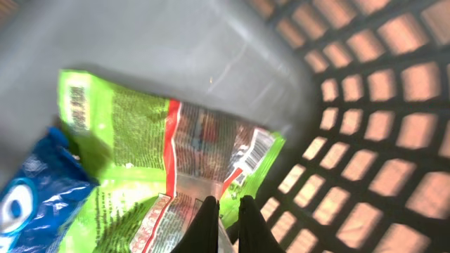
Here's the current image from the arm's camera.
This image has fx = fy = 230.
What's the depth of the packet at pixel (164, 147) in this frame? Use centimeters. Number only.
16.9
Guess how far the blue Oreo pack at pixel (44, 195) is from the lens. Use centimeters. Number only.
14.6
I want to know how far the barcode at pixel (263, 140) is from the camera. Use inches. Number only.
6.9
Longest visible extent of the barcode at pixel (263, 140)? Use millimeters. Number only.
34
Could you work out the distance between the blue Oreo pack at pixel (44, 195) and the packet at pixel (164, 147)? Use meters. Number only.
0.081
